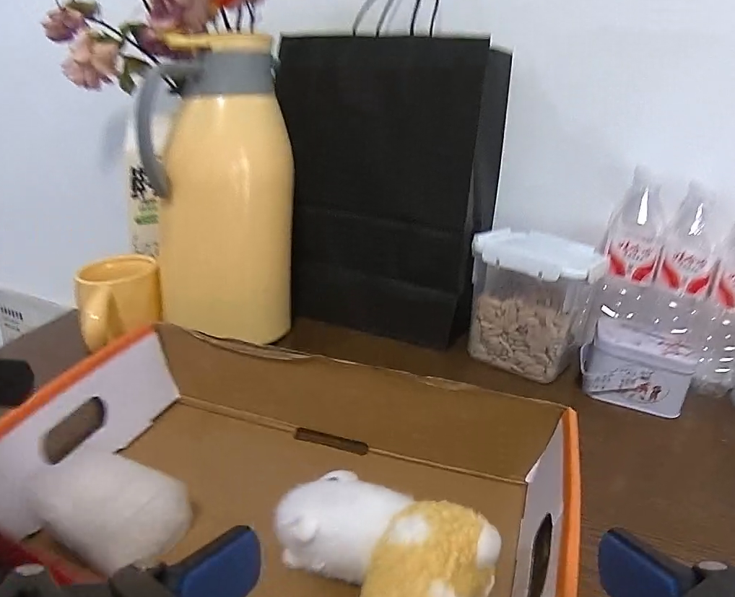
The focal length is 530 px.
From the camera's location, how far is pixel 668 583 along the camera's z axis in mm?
81

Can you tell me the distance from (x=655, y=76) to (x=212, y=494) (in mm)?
580

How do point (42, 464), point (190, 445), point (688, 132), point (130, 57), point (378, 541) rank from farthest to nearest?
point (130, 57)
point (688, 132)
point (190, 445)
point (42, 464)
point (378, 541)

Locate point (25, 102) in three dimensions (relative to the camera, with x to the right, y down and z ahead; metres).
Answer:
(-0.748, -0.465, 0.949)

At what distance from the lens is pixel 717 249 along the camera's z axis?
0.481m

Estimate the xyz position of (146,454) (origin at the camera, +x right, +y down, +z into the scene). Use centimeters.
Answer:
(-16.7, 10.7, 36.2)

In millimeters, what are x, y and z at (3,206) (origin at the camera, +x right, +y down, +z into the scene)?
(-880, -268, 1073)

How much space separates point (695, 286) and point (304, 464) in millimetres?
423

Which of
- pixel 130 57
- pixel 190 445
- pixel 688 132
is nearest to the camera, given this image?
pixel 190 445

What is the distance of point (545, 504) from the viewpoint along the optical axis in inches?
11.00

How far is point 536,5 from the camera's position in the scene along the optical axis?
0.525 meters

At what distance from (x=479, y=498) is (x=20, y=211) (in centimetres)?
118.1

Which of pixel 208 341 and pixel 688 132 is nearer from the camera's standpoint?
pixel 208 341

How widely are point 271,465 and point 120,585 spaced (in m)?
0.299

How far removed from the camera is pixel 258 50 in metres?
0.467

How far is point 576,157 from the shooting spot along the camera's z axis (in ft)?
1.824

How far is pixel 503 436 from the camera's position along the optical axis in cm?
34.5

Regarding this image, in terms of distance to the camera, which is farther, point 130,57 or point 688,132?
point 130,57

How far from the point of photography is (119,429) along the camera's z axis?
1.189 ft

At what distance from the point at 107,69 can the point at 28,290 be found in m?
0.783

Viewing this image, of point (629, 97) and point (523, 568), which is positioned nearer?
point (523, 568)

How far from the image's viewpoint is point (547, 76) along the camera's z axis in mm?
545

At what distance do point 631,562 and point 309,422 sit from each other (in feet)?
1.038
